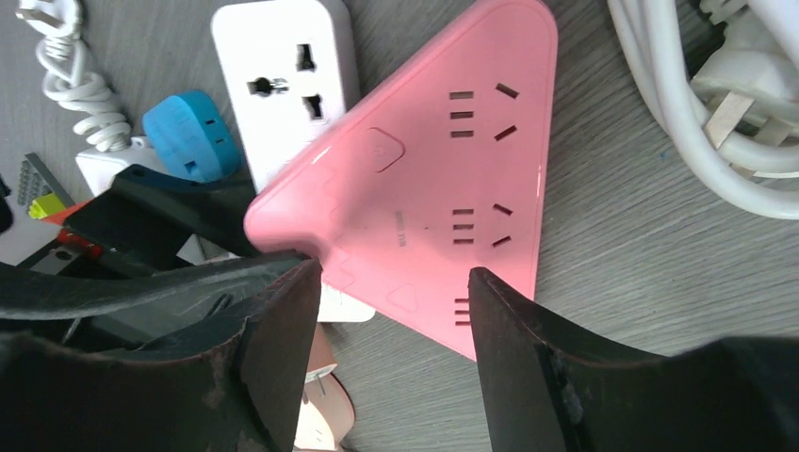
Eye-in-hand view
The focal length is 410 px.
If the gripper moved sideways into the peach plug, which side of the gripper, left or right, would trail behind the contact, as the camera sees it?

right

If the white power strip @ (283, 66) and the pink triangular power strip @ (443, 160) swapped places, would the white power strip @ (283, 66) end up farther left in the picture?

no

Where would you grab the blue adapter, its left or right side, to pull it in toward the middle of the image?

right

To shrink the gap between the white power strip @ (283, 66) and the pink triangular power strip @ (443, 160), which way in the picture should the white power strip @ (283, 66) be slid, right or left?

right

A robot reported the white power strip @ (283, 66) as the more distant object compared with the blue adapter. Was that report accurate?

no

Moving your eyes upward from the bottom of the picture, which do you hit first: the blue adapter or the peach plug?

the peach plug

